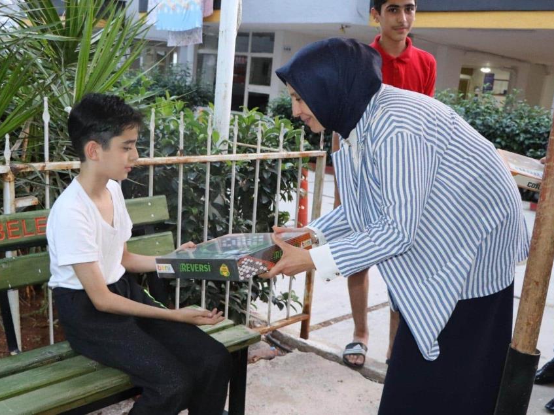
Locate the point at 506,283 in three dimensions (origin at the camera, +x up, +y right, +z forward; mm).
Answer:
(-230, 688, 1864)

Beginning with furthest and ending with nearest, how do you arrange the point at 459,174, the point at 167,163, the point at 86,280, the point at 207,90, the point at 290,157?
the point at 207,90 → the point at 290,157 → the point at 167,163 → the point at 86,280 → the point at 459,174

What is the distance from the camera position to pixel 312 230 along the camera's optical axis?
225 centimetres

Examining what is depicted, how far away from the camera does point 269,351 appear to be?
11.5ft

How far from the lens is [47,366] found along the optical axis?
212 centimetres

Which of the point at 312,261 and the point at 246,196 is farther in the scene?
the point at 246,196

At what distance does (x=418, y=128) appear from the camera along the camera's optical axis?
65.6 inches

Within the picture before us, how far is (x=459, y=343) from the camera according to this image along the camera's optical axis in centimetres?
184

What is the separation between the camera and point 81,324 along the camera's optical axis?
215cm

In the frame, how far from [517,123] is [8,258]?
8.94 m

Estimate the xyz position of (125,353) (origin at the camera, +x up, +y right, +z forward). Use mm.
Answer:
(-495, -511, 2092)

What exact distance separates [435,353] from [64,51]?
8.03 feet

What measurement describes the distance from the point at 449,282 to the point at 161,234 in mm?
1402

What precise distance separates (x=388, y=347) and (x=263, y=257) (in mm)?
2077

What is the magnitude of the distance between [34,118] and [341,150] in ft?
5.56

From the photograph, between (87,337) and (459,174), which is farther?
(87,337)

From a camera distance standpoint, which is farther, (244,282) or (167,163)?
(244,282)

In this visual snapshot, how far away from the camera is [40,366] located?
2135 millimetres

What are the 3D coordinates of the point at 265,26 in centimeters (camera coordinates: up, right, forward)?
(454, -30, 1553)

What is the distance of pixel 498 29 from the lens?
38.4 ft

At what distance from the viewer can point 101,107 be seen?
217 centimetres

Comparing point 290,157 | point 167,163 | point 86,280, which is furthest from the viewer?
point 290,157

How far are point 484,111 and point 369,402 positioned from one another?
8.12 m
